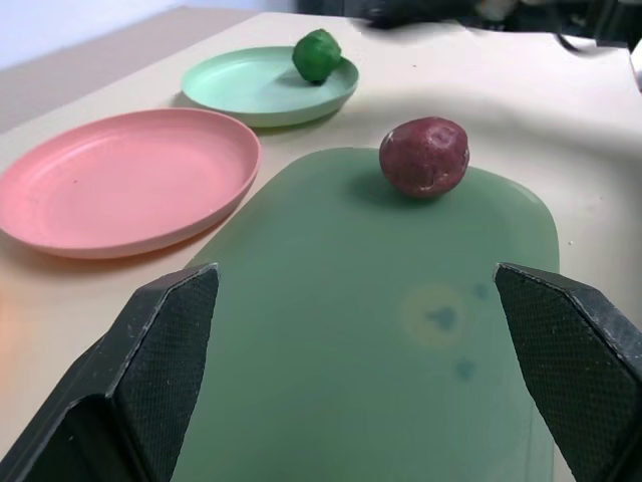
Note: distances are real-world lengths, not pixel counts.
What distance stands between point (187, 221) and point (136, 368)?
0.237 meters

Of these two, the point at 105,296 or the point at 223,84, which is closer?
the point at 105,296

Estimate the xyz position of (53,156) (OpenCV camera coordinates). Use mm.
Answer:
(-229, -74, 335)

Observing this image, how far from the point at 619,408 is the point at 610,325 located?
1.3 centimetres

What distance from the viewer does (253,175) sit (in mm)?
297

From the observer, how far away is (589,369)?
0.067 meters

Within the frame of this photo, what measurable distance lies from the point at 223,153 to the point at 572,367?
327 millimetres

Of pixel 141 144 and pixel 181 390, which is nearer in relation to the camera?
pixel 181 390

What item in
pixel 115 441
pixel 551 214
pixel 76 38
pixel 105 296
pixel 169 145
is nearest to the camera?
pixel 115 441

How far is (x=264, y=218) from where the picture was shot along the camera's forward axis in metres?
0.286

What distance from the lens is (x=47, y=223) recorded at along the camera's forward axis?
0.282 metres

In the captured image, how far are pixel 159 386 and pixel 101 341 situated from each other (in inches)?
0.48

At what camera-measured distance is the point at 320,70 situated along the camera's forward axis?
45.4 centimetres

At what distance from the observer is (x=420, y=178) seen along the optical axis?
0.270m

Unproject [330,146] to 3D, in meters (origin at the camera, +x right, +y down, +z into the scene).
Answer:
(0.009, -0.089, 0.367)

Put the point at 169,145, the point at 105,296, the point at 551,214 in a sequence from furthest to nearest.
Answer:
the point at 169,145 > the point at 551,214 > the point at 105,296

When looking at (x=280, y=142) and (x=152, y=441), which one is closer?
(x=152, y=441)

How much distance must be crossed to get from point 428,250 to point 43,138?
39.7cm

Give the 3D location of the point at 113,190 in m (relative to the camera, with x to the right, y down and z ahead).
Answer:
(-0.168, -0.042, 0.318)

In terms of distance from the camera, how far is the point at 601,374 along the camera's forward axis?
64 millimetres

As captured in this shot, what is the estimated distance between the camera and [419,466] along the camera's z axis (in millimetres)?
161

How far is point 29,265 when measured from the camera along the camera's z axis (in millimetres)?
258

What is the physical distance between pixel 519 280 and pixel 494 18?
0.285 meters
